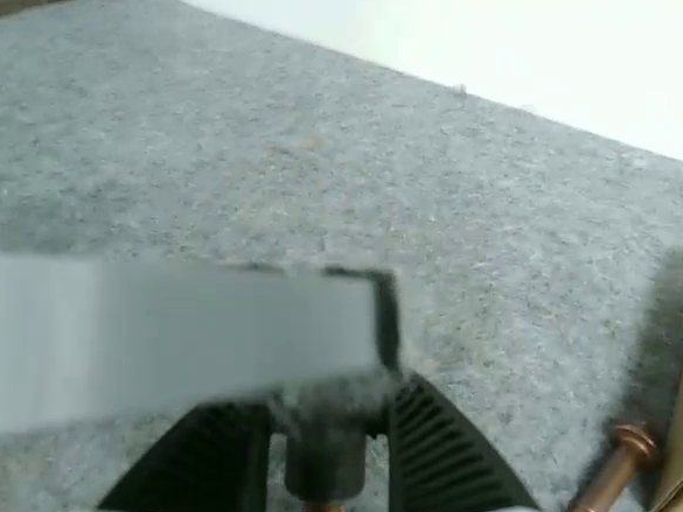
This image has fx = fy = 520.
(1) What is the distance between the camera and the spot at pixel [611, 116]?
[1] 26.6 cm
[2] 40.8 cm
[3] 17.3 cm
Solution: 2
(2) What is the distance between the camera and the spot at pixel [578, 475]?
[1] 11.5 cm
[2] 20.5 cm
Solution: 2
(3) What is the distance between the camera and the spot at pixel [200, 89]?
[1] 46.3 cm
[2] 32.7 cm
[3] 65.6 cm
Solution: 1
(4) What is the distance between the camera and the spot at pixel [594, 282]?
[1] 17.1 cm
[2] 28.8 cm
[3] 48.3 cm
[4] 81.2 cm
Solution: 2
(5) What is the distance between the camera and the spot at pixel [617, 158]?
[1] 143.4 cm
[2] 60.4 cm
[3] 39.2 cm
[4] 93.1 cm
Solution: 3
